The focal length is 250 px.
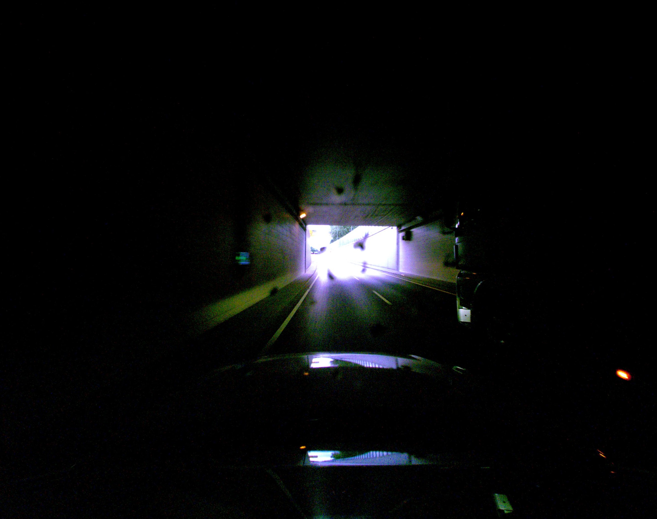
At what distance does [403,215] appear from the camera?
18.0 meters

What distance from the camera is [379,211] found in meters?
16.4

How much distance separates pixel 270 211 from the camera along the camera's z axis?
942 centimetres

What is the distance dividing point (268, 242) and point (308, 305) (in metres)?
2.83

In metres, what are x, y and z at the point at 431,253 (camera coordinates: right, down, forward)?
(6.43, -0.28, 16.16)

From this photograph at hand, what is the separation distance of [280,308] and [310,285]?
663 cm

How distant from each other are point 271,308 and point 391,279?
37.2ft

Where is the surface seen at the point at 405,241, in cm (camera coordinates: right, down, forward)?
(629, -146, 2132)

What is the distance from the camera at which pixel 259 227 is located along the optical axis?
311 inches

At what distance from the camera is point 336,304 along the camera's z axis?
8184 millimetres

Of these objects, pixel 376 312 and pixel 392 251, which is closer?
pixel 376 312

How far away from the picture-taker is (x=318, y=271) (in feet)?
92.3

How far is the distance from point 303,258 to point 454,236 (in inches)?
671

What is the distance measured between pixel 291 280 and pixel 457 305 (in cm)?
1054

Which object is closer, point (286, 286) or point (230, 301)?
point (230, 301)

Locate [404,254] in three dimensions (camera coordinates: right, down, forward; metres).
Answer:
(6.34, -0.34, 21.83)

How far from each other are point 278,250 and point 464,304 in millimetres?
8154

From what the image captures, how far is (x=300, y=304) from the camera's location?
27.1 ft

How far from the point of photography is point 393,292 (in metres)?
10.7

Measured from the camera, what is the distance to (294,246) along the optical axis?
15.6m

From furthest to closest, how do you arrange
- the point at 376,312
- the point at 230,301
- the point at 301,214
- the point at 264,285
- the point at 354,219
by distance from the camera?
the point at 354,219, the point at 301,214, the point at 264,285, the point at 376,312, the point at 230,301

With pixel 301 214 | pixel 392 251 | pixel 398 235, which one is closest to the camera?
pixel 301 214

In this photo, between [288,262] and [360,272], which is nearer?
[288,262]
